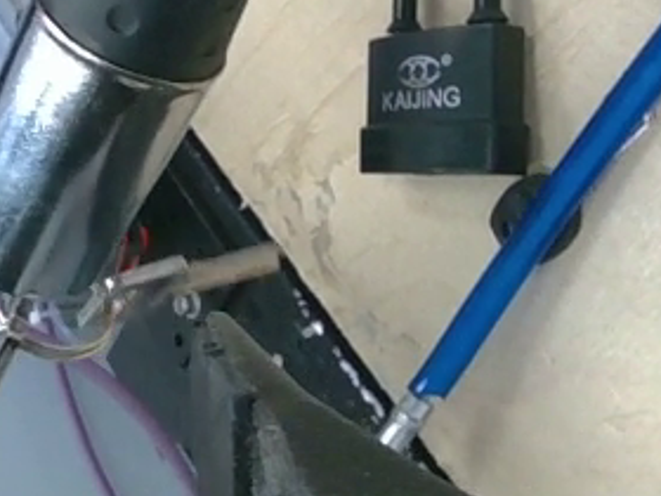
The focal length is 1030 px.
Q: Which sits further from the lens, pixel <650, 201> or pixel <126, 105>?
A: Pixel <650, 201>
Q: Which sits further from the lens, pixel <93, 225> or pixel <407, 149>?
A: Pixel <407, 149>
Q: Which sits further from the lens, pixel <447, 256> or pixel <584, 131>?
A: Pixel <447, 256>
Q: What's the range from the camera to pixel <603, 10>, in m?
A: 0.332m
